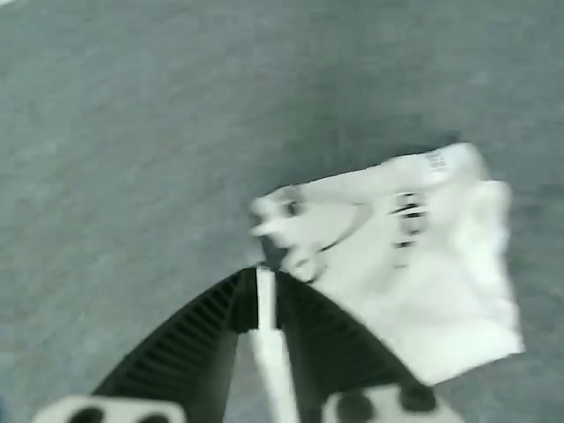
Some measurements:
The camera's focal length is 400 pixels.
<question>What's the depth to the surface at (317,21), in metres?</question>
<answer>0.277 m</answer>
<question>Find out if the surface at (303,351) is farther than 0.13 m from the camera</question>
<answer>no</answer>
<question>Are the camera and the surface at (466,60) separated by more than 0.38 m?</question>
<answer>no</answer>
